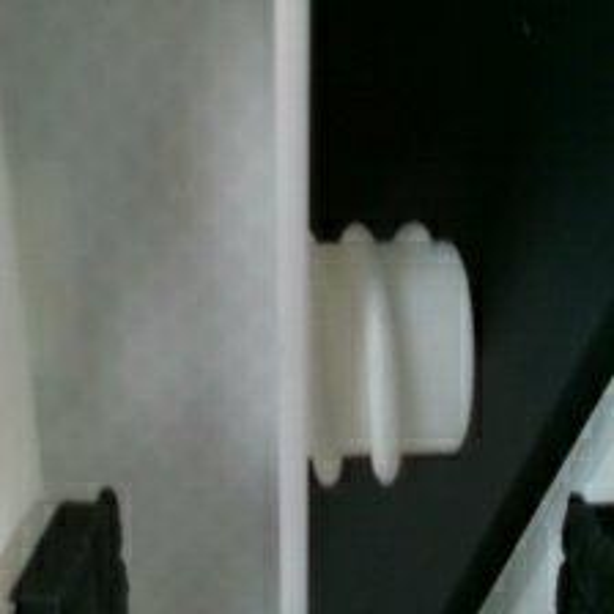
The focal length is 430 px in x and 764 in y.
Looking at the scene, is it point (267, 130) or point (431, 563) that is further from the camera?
point (431, 563)

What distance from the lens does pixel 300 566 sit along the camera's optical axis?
0.207 feet

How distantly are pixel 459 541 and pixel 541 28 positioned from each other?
0.074 m

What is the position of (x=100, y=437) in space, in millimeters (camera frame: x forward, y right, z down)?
(105, -51, 18)

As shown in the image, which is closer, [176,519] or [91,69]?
[91,69]

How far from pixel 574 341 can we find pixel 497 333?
0.020 meters

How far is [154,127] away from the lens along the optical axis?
93mm

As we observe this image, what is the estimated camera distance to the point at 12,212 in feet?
0.310

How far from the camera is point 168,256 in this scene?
98mm

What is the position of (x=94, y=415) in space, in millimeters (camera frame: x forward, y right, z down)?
(104, -52, 15)

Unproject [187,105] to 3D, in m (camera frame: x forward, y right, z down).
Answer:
(0.092, -0.026, -0.023)

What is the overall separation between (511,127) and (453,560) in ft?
0.213

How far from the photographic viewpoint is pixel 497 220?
10.1 cm

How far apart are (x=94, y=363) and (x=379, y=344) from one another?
0.231ft

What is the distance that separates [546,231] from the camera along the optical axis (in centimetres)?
10.2

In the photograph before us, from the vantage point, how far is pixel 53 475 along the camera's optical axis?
106mm

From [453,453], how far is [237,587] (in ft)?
0.198

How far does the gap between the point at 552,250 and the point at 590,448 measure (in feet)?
0.099

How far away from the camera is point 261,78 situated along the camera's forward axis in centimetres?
9.2

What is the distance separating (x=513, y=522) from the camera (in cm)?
11.6
